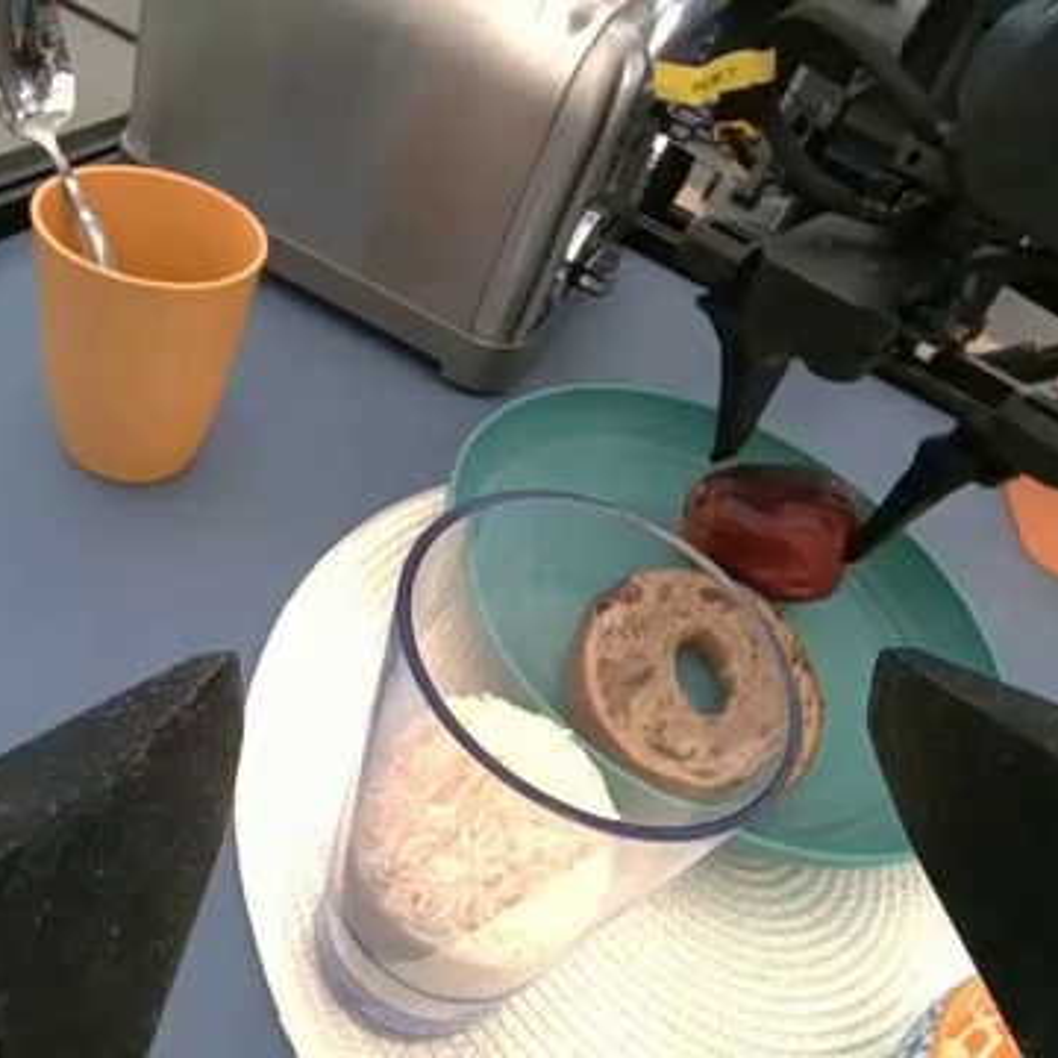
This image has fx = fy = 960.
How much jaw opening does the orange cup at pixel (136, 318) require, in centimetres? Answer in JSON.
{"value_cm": 7.2}
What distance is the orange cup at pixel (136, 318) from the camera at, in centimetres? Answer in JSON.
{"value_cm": 32.1}
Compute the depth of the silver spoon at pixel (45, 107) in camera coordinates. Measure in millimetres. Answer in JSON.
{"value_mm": 320}
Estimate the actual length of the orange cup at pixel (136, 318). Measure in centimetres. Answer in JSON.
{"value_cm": 12.0}
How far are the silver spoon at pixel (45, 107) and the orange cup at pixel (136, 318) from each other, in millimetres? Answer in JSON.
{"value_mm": 78}
